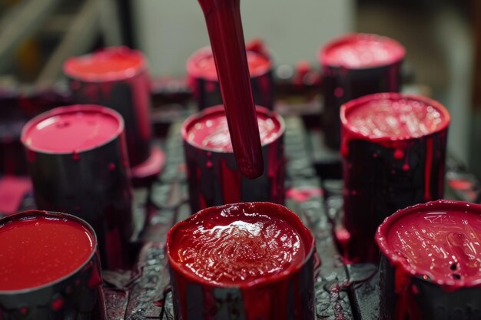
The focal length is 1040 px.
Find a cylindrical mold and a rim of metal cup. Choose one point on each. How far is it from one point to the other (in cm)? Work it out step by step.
Cylindrical mold: at (388, 162), depth ~ 65.2 cm
Rim of metal cup: at (259, 280), depth ~ 54.9 cm
Difference in the image plane ~ 10.3 cm
Depth difference = 65.2 - 54.9 = 10.3 cm
Total distance = sqrt(difference in the image plane**2 + depth difference**2) = sqrt(10.3**2 + 10.3**2) = 14.6 cm
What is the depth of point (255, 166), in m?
0.630
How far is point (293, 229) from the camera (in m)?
0.605
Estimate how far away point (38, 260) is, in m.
0.580
